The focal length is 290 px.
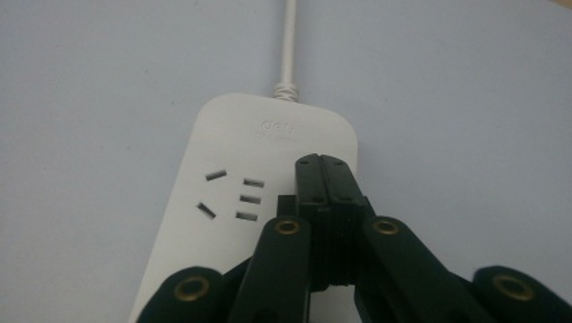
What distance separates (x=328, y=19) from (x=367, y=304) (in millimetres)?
185

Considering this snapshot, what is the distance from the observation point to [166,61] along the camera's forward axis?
16.9 cm

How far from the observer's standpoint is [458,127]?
0.569 ft

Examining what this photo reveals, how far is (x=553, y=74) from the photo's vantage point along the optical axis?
20.1cm

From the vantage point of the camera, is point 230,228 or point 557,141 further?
point 557,141

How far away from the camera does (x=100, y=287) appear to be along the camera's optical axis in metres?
0.118

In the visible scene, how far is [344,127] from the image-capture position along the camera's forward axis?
131 millimetres

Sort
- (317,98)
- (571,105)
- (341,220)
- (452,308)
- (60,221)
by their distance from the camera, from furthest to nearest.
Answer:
(571,105) → (317,98) → (60,221) → (341,220) → (452,308)

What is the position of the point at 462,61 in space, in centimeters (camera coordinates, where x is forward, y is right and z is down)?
(19.7, 12.0, -6.8)

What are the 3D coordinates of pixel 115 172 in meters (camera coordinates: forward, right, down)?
(0.138, -0.081, 0.006)

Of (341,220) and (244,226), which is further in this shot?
(244,226)

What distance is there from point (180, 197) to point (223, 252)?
0.087ft

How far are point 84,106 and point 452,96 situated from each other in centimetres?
21.2

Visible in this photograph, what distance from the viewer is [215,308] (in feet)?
0.170

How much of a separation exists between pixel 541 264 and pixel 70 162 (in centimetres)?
23.4

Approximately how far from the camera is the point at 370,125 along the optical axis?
0.547 feet

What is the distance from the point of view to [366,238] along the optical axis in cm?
6.7

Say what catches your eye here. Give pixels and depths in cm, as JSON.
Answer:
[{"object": "power strip", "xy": [230, 222], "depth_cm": 10.7}]
